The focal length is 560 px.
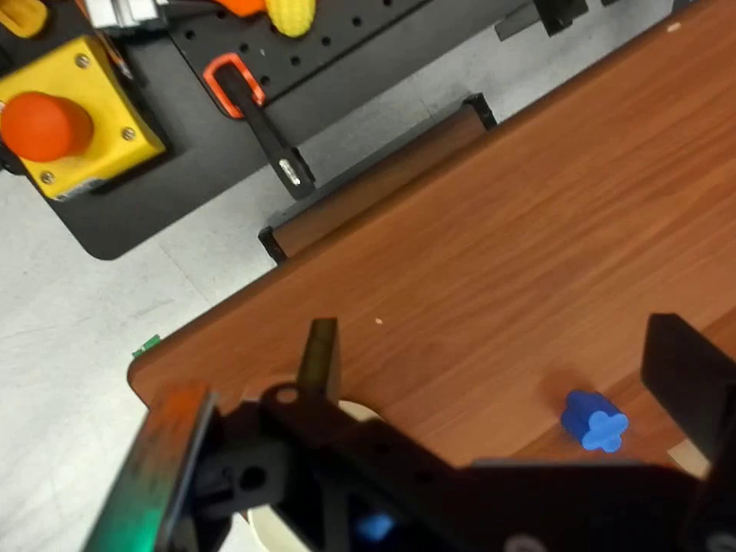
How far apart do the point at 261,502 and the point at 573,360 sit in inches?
16.98

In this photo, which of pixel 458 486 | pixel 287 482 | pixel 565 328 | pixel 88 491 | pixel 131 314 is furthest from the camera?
pixel 88 491

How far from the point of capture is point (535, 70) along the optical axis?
1.193 meters

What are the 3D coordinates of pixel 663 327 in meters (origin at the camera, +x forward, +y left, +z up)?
(0.148, -0.080, -0.014)

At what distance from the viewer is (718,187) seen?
47.1 cm

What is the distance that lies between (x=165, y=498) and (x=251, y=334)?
36.5 centimetres

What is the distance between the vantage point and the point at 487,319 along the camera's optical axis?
1.547 feet

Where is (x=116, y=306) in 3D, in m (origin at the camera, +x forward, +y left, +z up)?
(1.213, 0.527, -0.064)

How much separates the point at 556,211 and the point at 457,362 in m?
0.151

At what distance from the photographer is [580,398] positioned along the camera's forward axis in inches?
19.27

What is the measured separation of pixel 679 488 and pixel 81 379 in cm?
134.8

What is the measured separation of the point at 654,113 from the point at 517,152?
11.9 cm

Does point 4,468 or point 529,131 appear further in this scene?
point 4,468

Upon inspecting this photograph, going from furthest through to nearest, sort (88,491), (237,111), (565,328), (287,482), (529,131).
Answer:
(88,491) → (565,328) → (529,131) → (237,111) → (287,482)

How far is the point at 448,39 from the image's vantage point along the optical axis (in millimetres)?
417

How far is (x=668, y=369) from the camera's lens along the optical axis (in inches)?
5.67

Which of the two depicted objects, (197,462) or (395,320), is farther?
(395,320)

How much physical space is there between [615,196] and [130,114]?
36.9 cm

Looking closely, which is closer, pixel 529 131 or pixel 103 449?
pixel 529 131

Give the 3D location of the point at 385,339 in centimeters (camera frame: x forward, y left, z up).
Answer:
(46.1, -1.4, -5.2)

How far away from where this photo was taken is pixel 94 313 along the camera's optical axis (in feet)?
3.976

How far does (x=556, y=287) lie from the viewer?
47.3 centimetres

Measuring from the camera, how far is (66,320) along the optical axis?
1.206 m
